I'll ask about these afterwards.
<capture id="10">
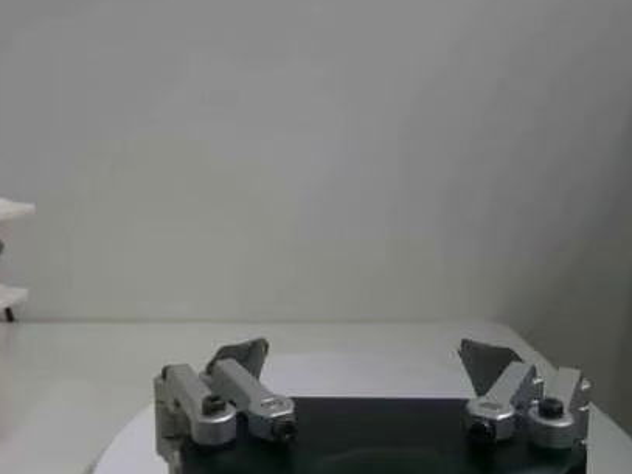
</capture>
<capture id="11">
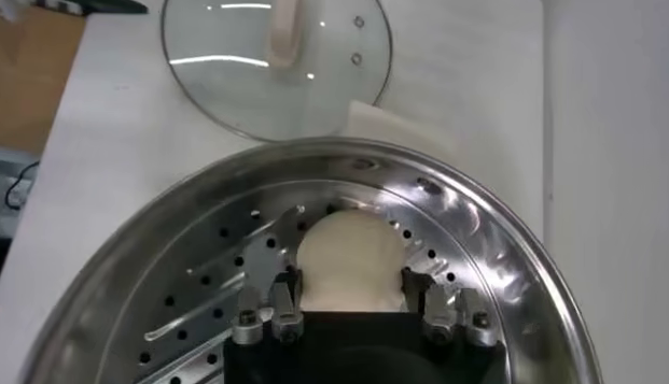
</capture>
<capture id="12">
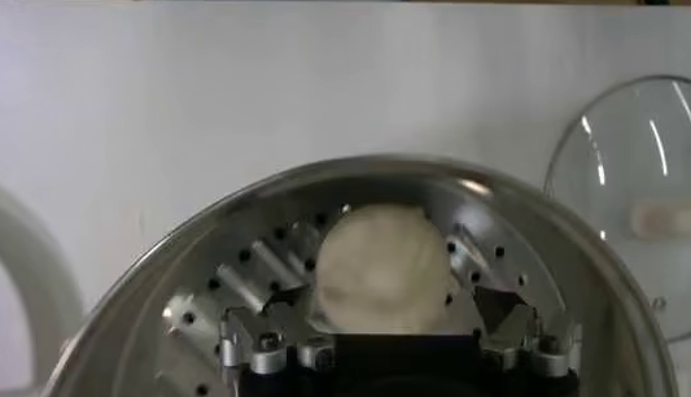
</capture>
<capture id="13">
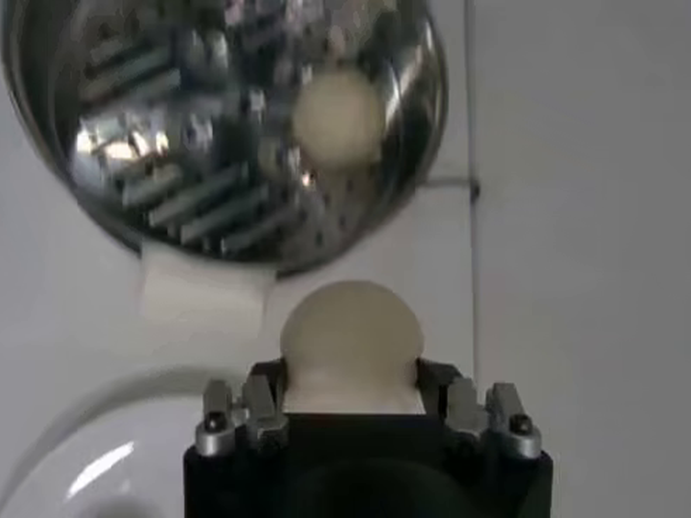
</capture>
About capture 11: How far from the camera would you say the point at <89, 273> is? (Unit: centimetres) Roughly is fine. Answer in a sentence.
I'd estimate 16 cm.
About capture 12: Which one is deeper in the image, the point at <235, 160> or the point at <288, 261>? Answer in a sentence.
The point at <235, 160> is further.
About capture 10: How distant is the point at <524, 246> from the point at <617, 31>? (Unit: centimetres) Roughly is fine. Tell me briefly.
Straight line: 29 cm.
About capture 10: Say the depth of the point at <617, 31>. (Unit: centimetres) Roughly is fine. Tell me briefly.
61 cm from the camera.
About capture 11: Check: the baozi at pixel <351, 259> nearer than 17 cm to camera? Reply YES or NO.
NO
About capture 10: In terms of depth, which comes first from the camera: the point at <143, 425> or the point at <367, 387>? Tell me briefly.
The point at <143, 425>.
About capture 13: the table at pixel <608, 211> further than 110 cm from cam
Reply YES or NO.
NO
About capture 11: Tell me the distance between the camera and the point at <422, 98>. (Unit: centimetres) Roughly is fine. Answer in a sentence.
It's 46 cm away.
